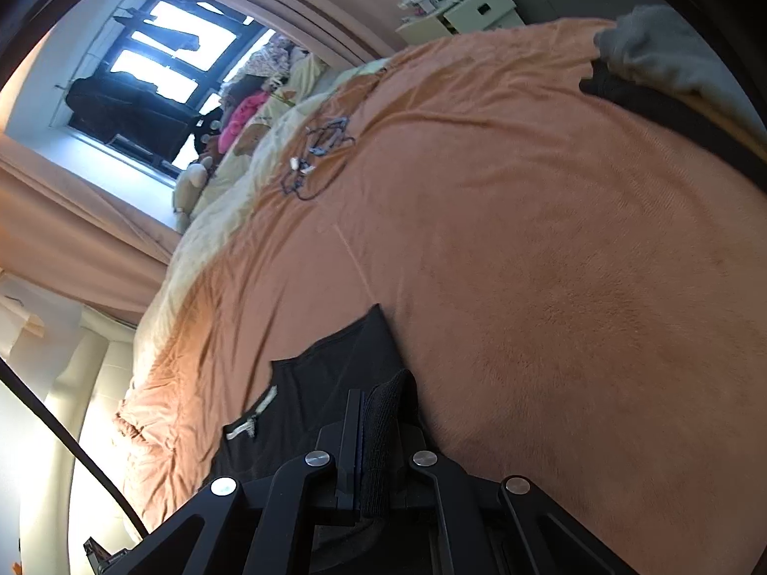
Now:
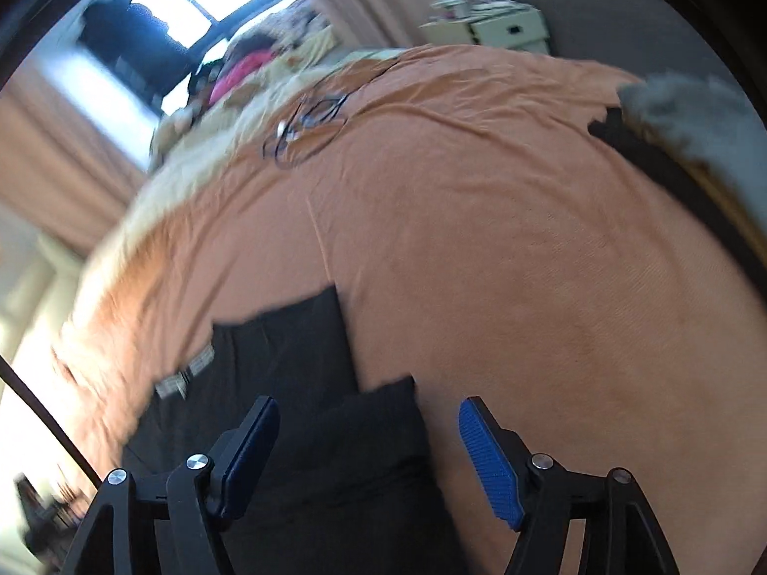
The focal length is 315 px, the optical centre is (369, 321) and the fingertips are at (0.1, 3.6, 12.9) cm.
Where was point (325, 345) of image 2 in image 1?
[377, 366]
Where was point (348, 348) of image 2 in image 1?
[402, 362]
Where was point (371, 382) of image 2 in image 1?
[429, 389]
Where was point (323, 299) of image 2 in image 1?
[371, 318]
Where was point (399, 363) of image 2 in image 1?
[452, 367]
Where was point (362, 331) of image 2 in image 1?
[413, 343]
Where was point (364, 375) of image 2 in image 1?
[421, 384]
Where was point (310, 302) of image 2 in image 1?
[359, 324]
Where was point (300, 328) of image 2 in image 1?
[354, 350]
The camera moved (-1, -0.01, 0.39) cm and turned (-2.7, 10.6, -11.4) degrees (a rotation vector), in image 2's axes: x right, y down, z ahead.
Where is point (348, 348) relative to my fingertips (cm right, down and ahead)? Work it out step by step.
Same point in image 1: (402, 362)
Lens distortion: small
Corrected for the turn = (402, 362) rotated by (2.7, -10.6, 11.4) degrees = (337, 347)
Parallax in x = 337 − 348 = -11 px
Pixels from centre = 337 − 369 = -32 px
Depth = (focal length × move right − pixels from centre × move ahead) ÷ parallax = (315 × (-1) − (-32) × 0.39) ÷ (-11) = (-315 − (-12.48)) ÷ (-11) = -302.52 ÷ (-11) = 27.5 cm
Right of the camera = (x − centre x) × depth ÷ focal length = (348 − 369) × 27.5 ÷ 315 = -1.8 cm
Down from the camera = (y − centre y) × depth ÷ focal length = (348 − 321) × 27.5 ÷ 315 = 2.4 cm
From the fingertips = (right, down, depth) − fingertips = (-1.8, 2.4, 27.5) − (0.1, 3.6, 12.9) = (-1.9, -1.2, 14.6) cm
Between the fingers? no
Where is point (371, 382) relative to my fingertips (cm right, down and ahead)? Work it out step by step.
Same point in image 1: (429, 389)
Lens distortion: too large to triangulate
Depth by eye ≈ 24.0 cm
Right of the camera = (x − centre x) × depth ÷ focal length = (371 − 369) × 24.0 ÷ 315 = 0.2 cm
Down from the camera = (y − centre y) × depth ÷ focal length = (382 − 321) × 24.0 ÷ 315 = 4.6 cm
From the fingertips = (right, down, depth) − fingertips = (0.2, 4.6, 24.0) − (0.1, 3.6, 12.9) = (0.1, 1.0, 11.1) cm
Between the fingers? no
